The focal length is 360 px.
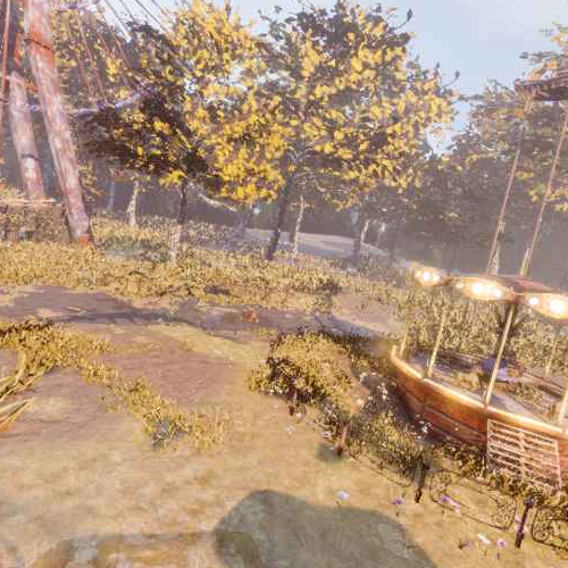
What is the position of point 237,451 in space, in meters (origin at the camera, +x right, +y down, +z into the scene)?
(-1.10, 3.95, 8.78)

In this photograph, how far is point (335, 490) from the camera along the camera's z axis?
8241 mm

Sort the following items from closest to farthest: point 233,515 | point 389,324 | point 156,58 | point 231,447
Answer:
point 233,515, point 231,447, point 156,58, point 389,324

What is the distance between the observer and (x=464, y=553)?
726cm

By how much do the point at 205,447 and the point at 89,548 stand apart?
2.98 meters

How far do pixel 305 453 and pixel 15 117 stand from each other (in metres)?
37.4

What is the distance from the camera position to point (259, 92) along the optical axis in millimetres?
40385

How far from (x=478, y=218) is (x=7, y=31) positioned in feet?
186

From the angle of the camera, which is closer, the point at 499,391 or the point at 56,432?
the point at 56,432

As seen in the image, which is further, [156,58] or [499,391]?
[156,58]

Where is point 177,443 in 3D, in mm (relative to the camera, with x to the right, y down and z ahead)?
(-2451, 3653, 8495)

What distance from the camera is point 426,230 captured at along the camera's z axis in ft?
182

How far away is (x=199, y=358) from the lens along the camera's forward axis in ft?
45.3

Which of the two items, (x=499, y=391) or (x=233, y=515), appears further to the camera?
(x=499, y=391)

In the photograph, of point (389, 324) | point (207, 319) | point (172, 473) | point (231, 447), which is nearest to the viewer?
point (172, 473)

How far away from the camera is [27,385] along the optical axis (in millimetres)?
9090

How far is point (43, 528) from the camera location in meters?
5.80

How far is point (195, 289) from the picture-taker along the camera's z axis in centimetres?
2781

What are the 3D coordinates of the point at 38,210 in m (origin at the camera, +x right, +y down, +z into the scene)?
(-20.67, -6.19, 29.93)

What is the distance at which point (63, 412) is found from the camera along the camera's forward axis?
8624 mm

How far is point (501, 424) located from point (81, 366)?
12798 mm

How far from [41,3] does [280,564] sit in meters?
36.2

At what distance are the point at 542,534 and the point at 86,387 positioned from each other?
37.8ft
